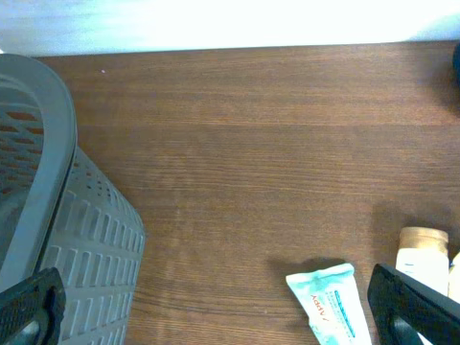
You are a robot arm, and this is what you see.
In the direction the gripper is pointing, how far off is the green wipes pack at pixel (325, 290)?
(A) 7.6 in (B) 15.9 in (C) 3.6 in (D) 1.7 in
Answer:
A
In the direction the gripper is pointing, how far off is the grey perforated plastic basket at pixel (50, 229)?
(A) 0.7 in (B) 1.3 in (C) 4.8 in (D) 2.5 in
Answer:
D
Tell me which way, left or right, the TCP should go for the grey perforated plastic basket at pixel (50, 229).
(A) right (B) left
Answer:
B
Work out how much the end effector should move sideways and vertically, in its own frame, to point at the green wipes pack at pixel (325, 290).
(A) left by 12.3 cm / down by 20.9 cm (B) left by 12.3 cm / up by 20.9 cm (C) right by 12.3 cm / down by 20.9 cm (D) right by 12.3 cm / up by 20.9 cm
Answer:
C
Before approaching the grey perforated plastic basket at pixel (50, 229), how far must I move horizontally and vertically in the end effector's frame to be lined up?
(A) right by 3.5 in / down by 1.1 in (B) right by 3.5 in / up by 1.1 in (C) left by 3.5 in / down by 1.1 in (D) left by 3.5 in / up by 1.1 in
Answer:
C
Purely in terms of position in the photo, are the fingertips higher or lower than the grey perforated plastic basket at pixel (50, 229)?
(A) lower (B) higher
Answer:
A
